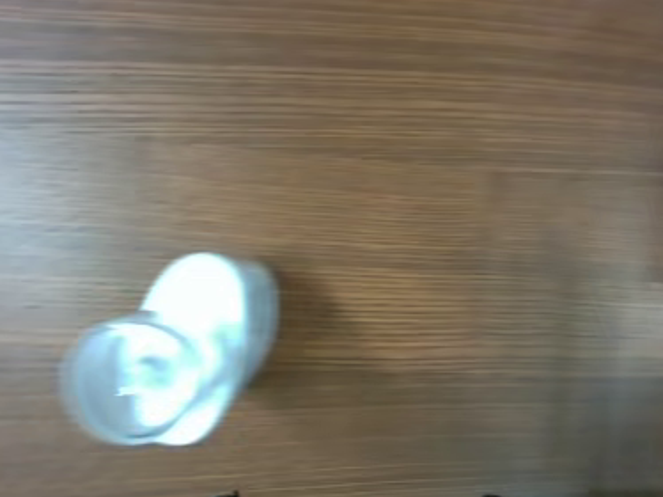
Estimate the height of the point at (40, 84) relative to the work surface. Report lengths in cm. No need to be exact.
It's 0 cm up.
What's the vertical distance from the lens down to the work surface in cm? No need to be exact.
The camera is at 28 cm.
